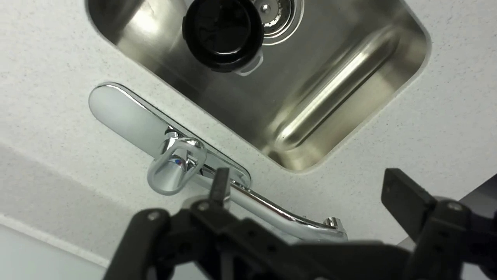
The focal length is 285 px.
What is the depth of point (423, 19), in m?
0.355
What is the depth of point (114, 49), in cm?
34.2
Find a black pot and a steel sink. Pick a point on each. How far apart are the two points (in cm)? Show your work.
Black pot: pixel (223, 31), depth ≈ 42.0 cm
Steel sink: pixel (311, 70), depth ≈ 52.4 cm
Gap across the image ≈ 15.5 cm
Depth gap = 52.4 - 42.0 = 10.4 cm
Distance = √(gap across the image² + depth gap²) = √(15.5² + 10.4²) = 18.7 cm
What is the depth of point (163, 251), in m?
0.106
